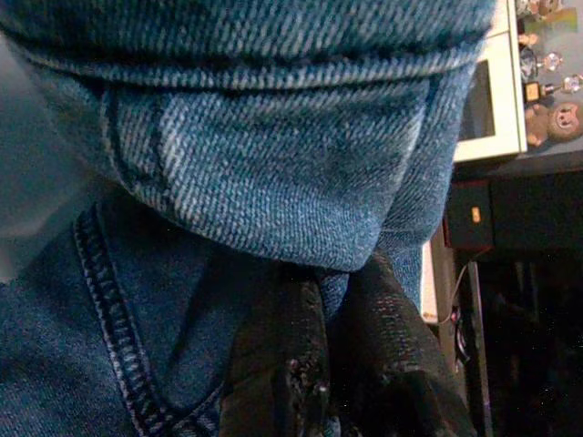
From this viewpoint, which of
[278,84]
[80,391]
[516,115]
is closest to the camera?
[278,84]

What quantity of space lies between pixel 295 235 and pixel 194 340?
5.9 cm

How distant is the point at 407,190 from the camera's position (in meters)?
0.065

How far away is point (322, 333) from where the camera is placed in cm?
6.0

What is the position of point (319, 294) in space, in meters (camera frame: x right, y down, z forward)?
(0.005, 0.015, 0.068)

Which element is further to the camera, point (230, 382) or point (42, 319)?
point (42, 319)

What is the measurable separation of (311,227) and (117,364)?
0.247ft

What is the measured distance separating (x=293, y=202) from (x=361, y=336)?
0.025 metres

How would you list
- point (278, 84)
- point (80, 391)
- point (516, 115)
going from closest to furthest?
point (278, 84)
point (80, 391)
point (516, 115)

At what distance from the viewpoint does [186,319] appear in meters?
0.106

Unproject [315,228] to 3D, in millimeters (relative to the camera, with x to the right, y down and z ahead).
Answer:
(4, 2, 63)

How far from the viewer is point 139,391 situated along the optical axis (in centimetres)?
10.1

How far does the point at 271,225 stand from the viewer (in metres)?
0.060

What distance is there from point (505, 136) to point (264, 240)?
122.6cm

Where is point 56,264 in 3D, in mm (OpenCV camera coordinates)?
(-70, 15, 110)

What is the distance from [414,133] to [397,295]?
0.095ft

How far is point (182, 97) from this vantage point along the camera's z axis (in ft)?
0.175

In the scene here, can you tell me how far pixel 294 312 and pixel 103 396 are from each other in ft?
0.235

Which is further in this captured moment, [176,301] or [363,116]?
[176,301]

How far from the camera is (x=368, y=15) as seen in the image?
0.051m

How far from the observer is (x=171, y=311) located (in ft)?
0.350

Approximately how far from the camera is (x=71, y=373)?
0.328ft

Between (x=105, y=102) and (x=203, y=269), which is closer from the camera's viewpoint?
(x=105, y=102)
